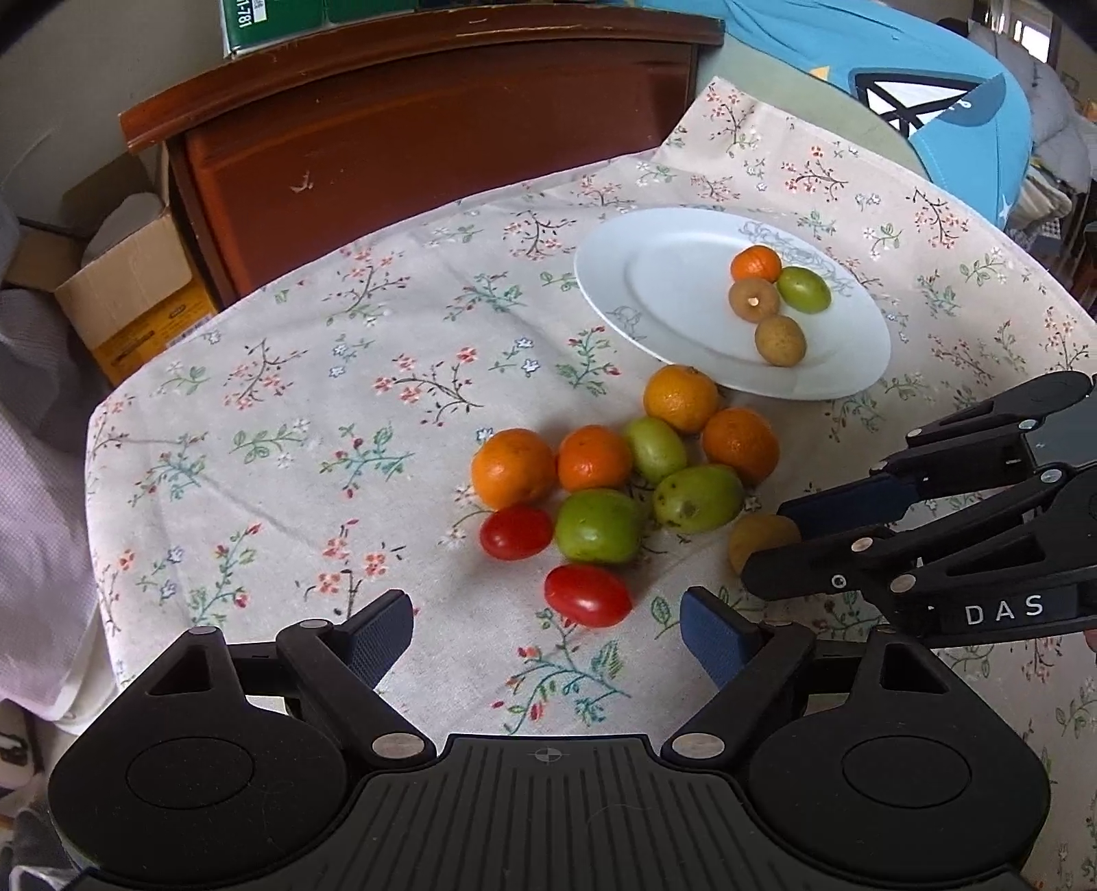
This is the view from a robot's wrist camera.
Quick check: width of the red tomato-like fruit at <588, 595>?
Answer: 20 millimetres.
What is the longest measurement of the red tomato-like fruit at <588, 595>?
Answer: 30 millimetres.
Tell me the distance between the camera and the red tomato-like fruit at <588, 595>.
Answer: 168 millimetres.
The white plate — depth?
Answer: 302 millimetres.
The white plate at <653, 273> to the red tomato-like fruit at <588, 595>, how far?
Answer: 221 millimetres.
